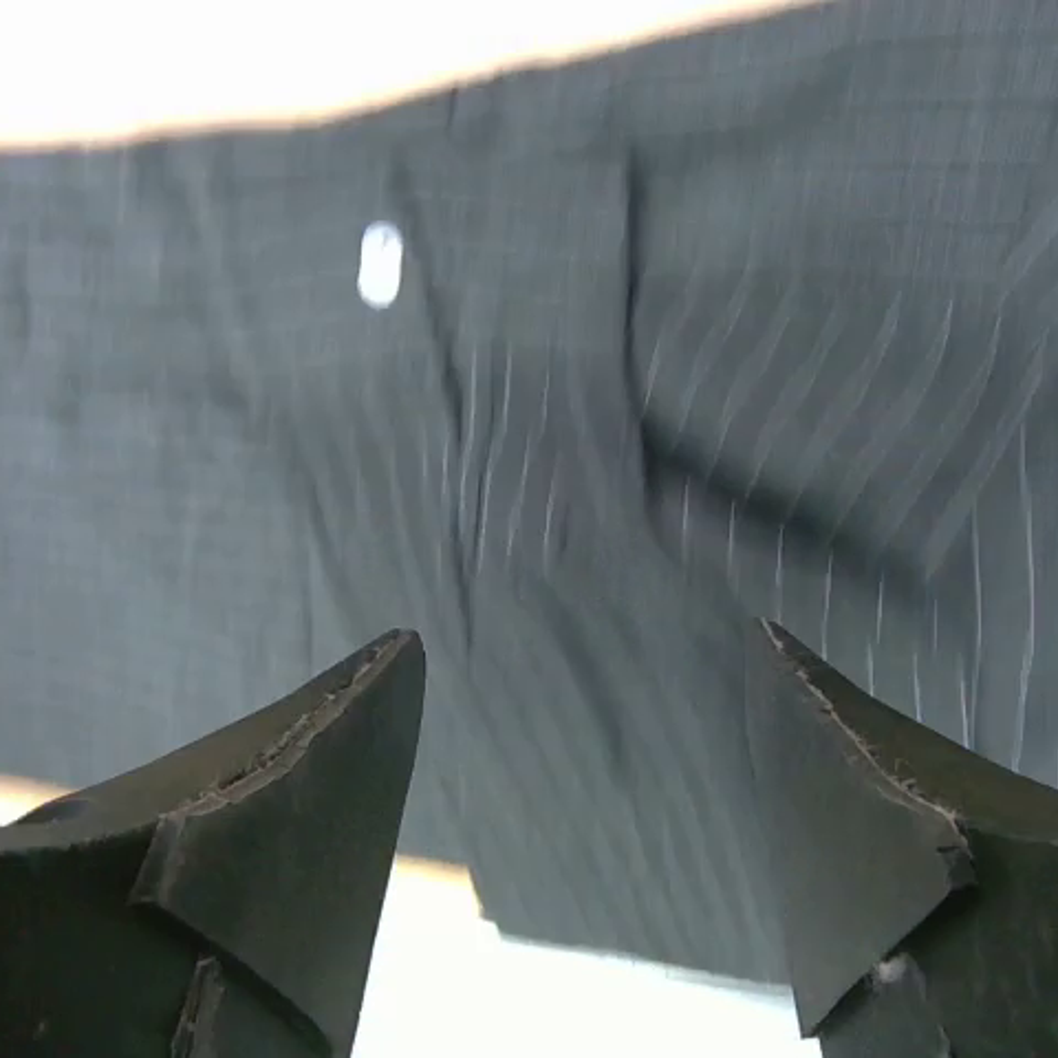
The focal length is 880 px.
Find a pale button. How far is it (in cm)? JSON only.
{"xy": [380, 254], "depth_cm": 24.7}
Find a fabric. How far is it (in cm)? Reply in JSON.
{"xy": [869, 325], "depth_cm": 21.1}
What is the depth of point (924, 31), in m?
0.182
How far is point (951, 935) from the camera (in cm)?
6.0
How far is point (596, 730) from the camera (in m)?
0.281
